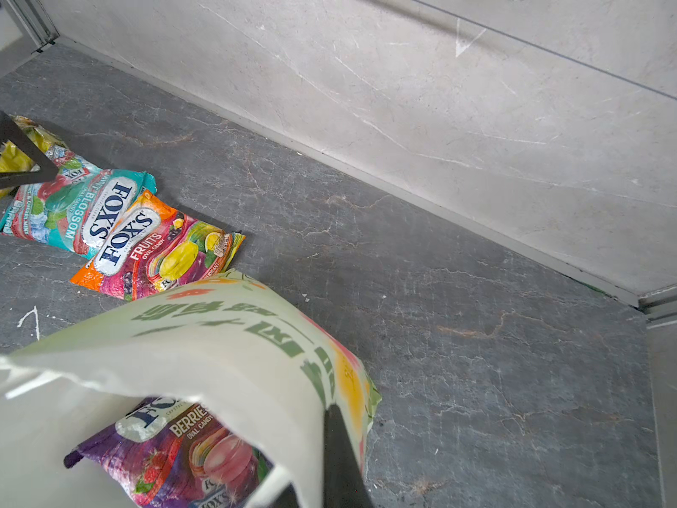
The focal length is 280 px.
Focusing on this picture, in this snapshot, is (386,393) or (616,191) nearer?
(386,393)

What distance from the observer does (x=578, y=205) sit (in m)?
0.394

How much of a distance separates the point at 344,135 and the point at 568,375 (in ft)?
1.444

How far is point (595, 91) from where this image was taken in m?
0.295

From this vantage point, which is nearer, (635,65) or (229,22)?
(635,65)

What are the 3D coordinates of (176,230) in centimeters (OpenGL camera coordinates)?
(-20.8, 2.7, -35.7)

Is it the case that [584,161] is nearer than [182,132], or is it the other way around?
[584,161]

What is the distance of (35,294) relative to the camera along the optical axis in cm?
32.9

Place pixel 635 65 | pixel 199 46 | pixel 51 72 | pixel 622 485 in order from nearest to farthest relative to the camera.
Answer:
pixel 635 65, pixel 622 485, pixel 199 46, pixel 51 72

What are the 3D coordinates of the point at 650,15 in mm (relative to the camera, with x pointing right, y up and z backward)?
(255, 182, -245)

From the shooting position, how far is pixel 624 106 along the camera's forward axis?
29.6 centimetres

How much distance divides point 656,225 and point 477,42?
31.7 centimetres

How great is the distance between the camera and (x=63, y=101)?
45.3 cm

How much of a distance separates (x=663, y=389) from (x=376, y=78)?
53.5 cm

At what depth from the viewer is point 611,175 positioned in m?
0.351

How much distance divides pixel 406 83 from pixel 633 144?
25.1 centimetres

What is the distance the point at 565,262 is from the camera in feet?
1.518

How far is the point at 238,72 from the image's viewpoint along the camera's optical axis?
443 millimetres

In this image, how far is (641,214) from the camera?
37.3cm

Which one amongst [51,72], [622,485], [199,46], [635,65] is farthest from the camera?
[51,72]

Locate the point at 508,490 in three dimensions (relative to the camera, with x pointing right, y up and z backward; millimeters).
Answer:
(185, -240, -318)

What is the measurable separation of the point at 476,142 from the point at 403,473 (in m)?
0.380

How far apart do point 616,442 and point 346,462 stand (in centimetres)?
47.3
